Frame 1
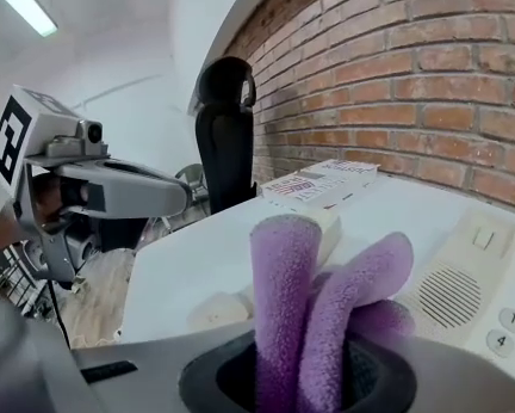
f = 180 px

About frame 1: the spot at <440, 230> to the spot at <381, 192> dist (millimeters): 163
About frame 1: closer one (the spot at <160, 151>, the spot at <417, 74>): spot at <417, 74>
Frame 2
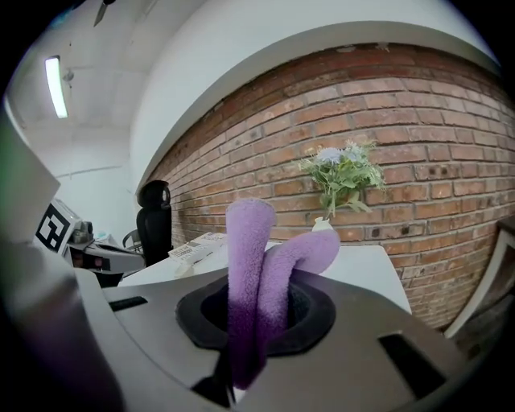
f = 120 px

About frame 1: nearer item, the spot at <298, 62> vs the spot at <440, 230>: spot at <440, 230>
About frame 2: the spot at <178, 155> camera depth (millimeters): 809
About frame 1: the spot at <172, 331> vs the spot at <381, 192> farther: spot at <381, 192>
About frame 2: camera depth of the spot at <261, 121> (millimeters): 425
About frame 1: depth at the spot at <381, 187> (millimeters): 341
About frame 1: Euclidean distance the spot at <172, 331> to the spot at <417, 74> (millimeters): 590
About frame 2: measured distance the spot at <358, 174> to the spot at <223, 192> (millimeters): 558
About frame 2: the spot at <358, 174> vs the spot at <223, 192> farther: spot at <223, 192>
